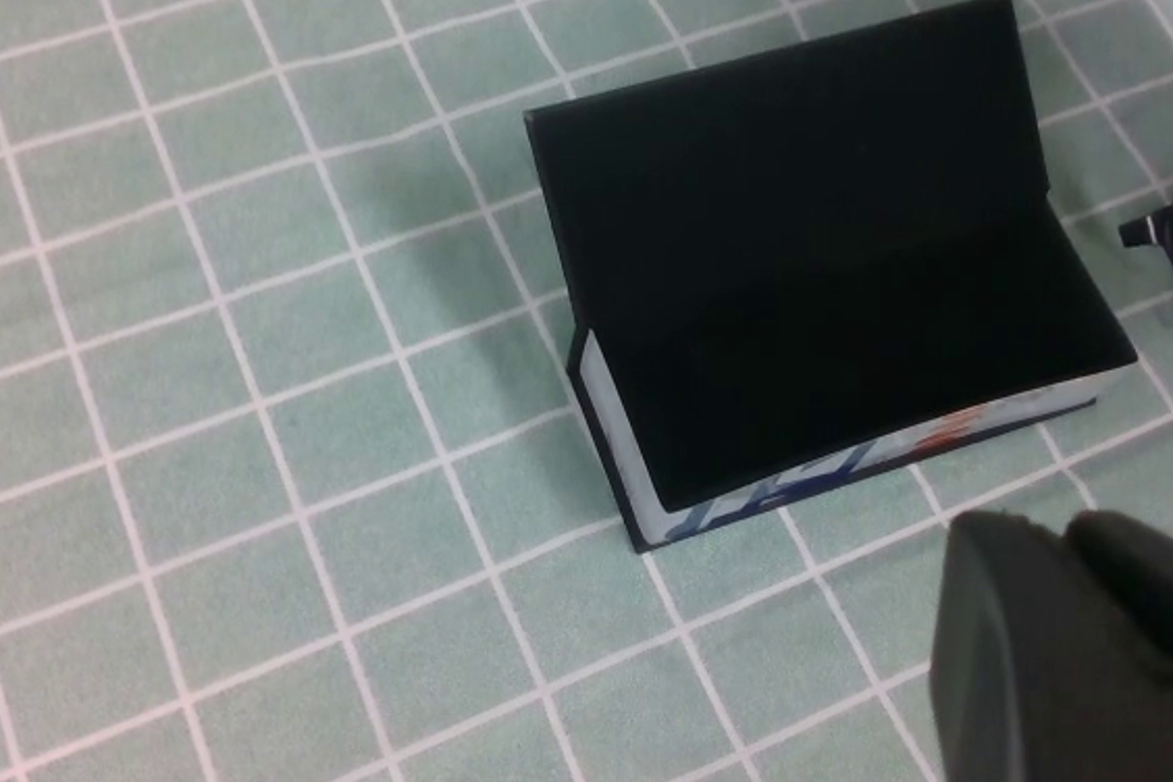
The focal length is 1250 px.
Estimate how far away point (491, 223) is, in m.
0.444
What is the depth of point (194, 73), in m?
0.461
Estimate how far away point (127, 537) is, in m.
0.388
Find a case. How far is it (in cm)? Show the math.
Position in the image: (828, 281)
Endpoints: (574, 336), (1046, 180)
Size in the image = √((1046 − 574)² + (336 − 180)²) = 497 px
Actual size ≈ 16.0 cm
Distance = focal length × actual size / size in the image = 1250 × 16.0 / 497 = 40.2 cm
